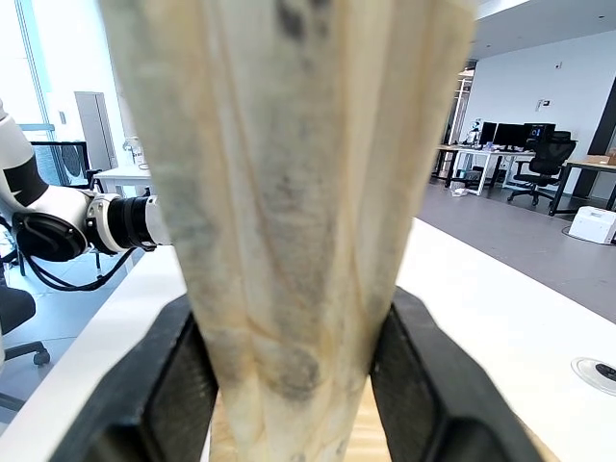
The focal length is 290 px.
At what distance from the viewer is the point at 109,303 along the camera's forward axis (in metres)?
0.349

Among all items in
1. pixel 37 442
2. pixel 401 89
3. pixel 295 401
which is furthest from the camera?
pixel 37 442

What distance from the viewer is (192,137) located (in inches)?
1.97

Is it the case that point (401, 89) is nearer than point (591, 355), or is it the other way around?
point (401, 89)

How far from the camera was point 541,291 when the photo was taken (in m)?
0.408

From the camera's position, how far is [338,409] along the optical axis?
7.9cm

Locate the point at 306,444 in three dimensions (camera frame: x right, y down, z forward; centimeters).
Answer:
(0.1, 5.1, 8.0)

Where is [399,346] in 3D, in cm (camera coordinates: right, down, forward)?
(2.1, 1.9, 6.2)

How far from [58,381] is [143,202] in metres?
0.188

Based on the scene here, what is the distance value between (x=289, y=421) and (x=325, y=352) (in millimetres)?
25

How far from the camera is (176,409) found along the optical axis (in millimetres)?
58

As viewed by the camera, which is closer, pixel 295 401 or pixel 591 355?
pixel 295 401

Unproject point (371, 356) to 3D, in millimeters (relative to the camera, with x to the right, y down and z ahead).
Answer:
(18, 26, 75)

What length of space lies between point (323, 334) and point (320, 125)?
41mm

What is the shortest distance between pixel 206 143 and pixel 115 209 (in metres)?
0.334

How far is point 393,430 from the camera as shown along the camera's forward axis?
0.216 feet

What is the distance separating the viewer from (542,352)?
1.007ft

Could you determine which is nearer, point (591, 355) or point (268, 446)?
point (268, 446)

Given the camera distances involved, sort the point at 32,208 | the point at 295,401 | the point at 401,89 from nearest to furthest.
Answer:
the point at 401,89
the point at 295,401
the point at 32,208

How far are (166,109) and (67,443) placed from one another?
57 millimetres

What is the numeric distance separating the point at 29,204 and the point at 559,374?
1.804 feet

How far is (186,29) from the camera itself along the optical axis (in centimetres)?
4.2

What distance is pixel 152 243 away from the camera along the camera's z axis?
34.0 cm
